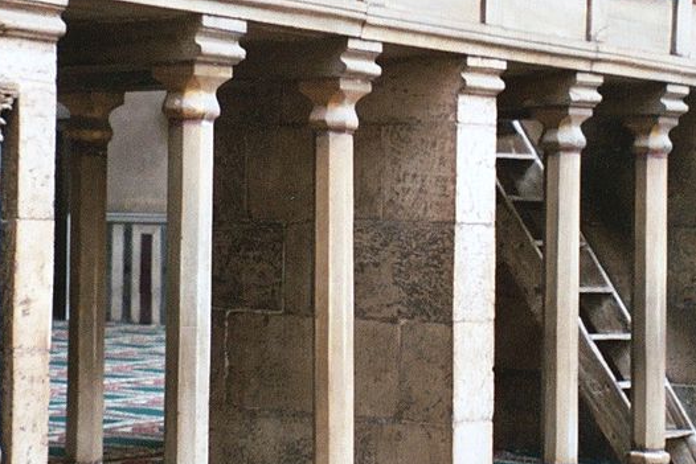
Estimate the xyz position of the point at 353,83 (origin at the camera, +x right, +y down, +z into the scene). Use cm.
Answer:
(2, -57, 671)

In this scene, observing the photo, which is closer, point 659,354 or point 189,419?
point 189,419

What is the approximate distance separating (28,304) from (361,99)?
252cm

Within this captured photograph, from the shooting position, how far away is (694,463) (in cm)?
919

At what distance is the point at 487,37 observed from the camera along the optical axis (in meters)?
7.32

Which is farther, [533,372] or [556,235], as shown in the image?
[533,372]

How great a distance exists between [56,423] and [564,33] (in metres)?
4.91

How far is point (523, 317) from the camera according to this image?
975 cm

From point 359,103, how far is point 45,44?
237cm

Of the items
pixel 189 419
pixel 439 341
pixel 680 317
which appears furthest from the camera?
pixel 680 317

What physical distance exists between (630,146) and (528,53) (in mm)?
1729

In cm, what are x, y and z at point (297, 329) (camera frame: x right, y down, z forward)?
(-23, 43, 771)

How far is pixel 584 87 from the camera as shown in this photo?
807 centimetres

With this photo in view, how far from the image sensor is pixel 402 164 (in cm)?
747

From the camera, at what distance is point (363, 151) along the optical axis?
24.8 ft

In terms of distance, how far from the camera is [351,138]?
6.78 meters

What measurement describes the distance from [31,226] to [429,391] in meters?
2.49

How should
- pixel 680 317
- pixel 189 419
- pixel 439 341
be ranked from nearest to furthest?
pixel 189 419, pixel 439 341, pixel 680 317

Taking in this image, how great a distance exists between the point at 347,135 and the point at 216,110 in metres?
0.80

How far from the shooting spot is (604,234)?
31.6 ft

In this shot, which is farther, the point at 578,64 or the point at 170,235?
the point at 578,64

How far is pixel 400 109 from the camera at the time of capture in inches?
293

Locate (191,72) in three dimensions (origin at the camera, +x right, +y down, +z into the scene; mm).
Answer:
(-546, -558, 6019)
